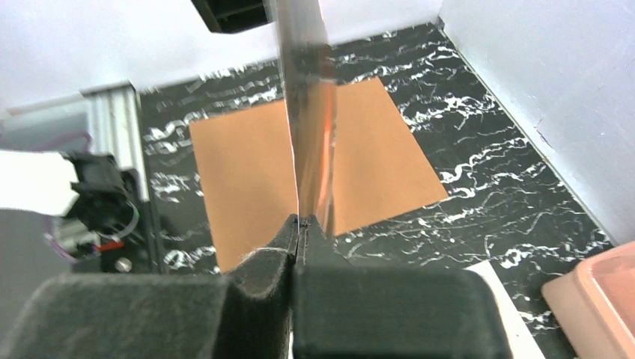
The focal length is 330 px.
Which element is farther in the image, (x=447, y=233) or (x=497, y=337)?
(x=447, y=233)

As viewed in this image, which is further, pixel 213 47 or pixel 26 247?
pixel 213 47

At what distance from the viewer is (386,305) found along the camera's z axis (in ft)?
0.102

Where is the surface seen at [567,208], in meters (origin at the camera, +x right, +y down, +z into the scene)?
(0.444, 0.045, 0.571)

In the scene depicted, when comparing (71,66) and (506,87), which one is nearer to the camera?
(71,66)

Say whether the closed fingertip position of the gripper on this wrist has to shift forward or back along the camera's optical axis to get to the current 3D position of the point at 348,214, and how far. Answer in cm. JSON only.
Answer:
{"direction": "forward", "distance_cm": 40.0}

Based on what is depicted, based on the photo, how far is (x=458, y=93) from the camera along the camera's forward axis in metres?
0.690

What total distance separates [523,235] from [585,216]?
0.129 meters

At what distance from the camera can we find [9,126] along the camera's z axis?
0.615 m

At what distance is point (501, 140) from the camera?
0.636 metres

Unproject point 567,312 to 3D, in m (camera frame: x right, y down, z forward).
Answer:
(0.348, 0.181, 0.449)

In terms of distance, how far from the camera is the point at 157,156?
59.2cm

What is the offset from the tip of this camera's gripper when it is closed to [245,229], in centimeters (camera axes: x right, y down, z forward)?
(-11.0, 5.9, 38.1)

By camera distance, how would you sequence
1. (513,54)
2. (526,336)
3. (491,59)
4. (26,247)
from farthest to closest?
(491,59) > (513,54) > (26,247) > (526,336)

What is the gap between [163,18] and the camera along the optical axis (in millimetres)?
576

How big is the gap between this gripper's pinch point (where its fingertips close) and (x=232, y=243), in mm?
400

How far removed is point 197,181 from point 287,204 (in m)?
0.166

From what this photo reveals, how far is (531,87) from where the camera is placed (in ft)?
2.056

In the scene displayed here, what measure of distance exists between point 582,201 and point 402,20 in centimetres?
54.4

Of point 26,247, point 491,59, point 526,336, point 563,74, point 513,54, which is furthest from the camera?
point 491,59

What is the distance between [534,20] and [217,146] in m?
0.623

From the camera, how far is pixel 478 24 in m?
0.702

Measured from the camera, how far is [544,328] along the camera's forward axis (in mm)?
475

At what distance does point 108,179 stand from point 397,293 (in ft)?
1.625

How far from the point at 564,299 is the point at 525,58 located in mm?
442

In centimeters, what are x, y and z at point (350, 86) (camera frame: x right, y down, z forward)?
(6.9, -20.4, 68.7)

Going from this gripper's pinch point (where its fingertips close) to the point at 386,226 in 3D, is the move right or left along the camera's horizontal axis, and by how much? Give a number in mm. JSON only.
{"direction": "right", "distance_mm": 122}
